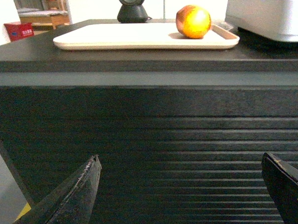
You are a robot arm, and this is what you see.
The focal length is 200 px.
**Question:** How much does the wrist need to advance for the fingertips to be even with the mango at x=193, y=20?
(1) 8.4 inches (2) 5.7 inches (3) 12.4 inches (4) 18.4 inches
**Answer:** (3) 12.4 inches

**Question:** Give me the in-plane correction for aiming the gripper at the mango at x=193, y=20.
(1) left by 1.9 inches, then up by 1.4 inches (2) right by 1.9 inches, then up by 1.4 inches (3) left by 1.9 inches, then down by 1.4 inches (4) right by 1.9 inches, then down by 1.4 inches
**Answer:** (2) right by 1.9 inches, then up by 1.4 inches

